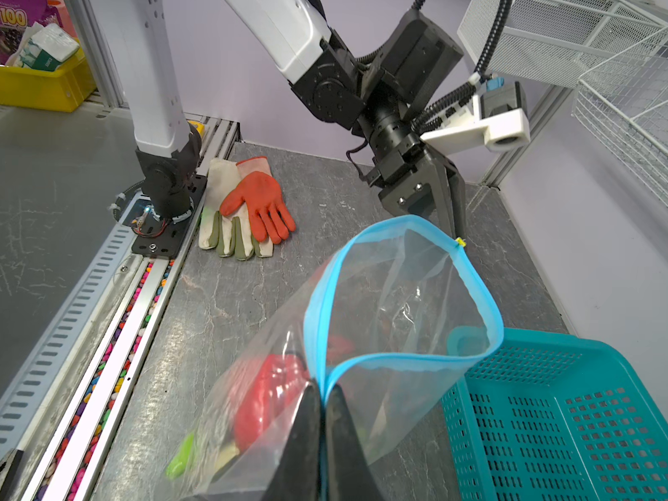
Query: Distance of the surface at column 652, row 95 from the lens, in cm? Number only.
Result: 47.3
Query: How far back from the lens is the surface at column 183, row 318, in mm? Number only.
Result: 416
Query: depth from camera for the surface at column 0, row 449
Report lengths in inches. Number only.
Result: 11.6
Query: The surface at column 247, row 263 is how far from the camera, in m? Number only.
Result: 0.493
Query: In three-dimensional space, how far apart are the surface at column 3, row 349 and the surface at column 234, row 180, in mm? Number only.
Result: 411
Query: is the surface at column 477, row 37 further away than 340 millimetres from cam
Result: Yes.
